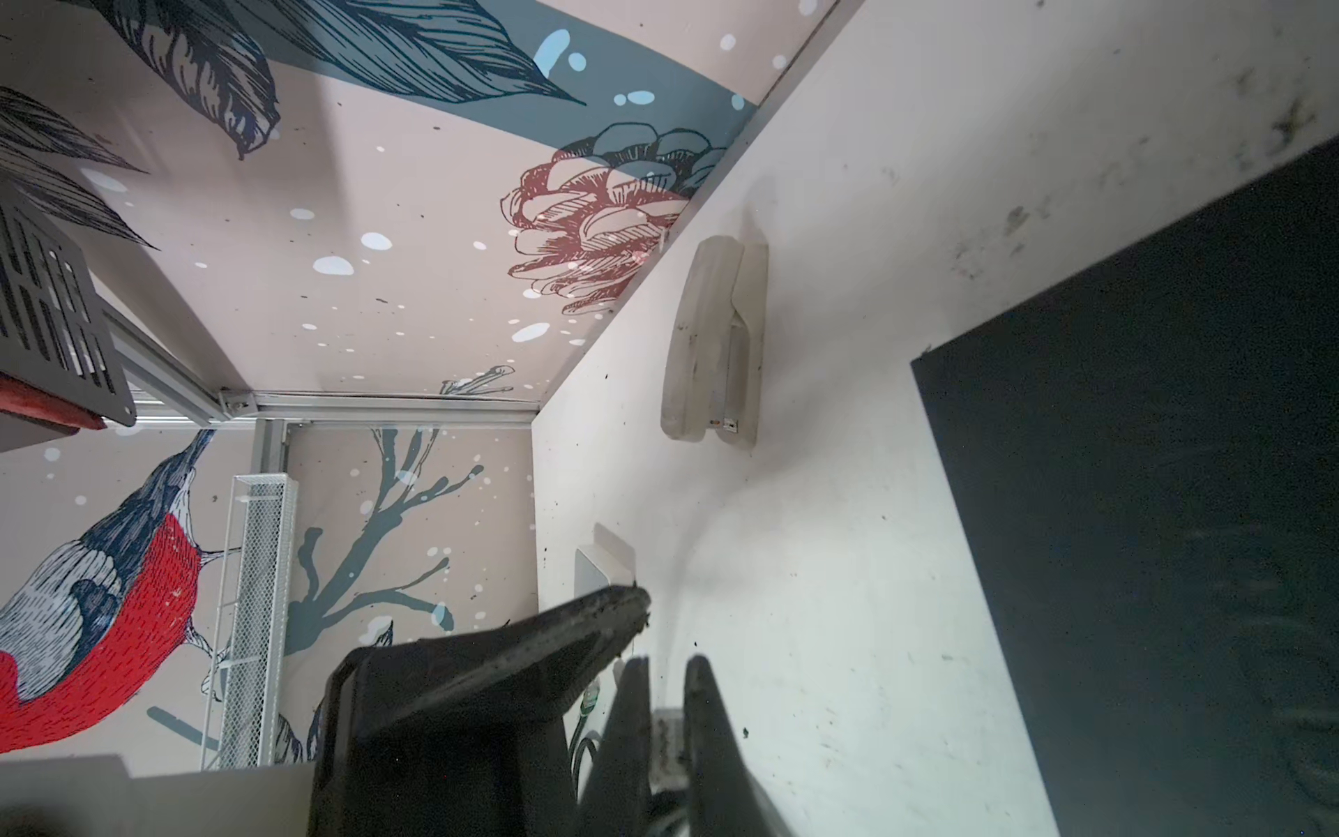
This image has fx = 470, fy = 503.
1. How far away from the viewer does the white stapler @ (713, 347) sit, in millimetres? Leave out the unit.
238
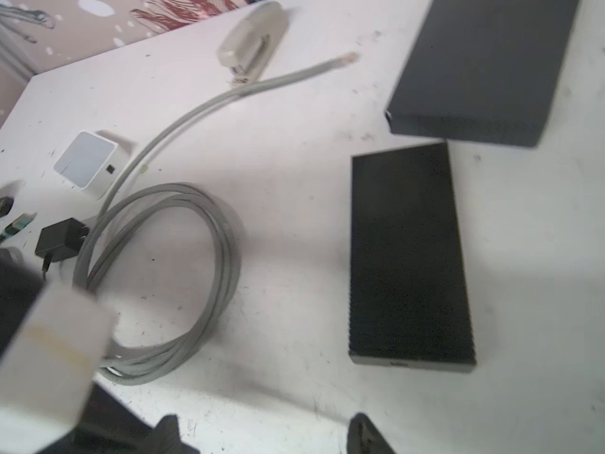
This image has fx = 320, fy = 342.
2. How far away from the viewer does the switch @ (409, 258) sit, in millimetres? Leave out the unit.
199
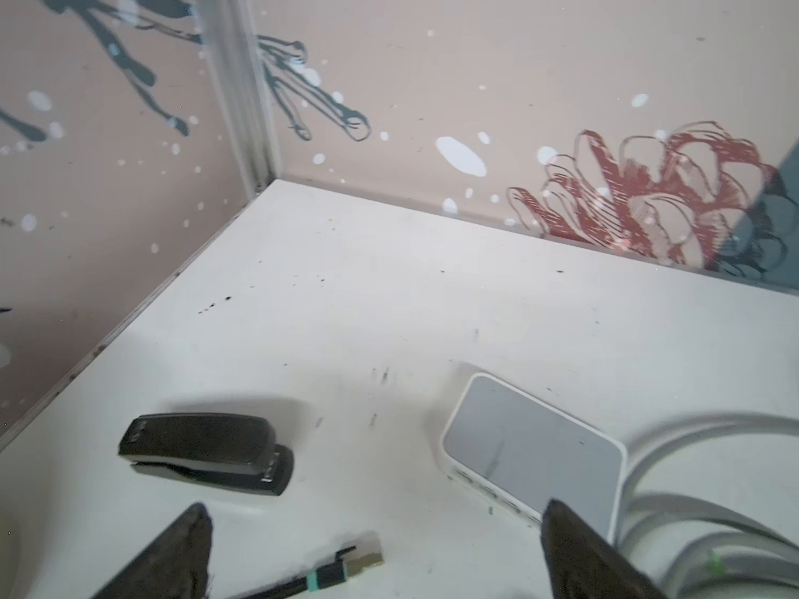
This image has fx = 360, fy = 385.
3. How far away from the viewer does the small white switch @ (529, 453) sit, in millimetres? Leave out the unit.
227
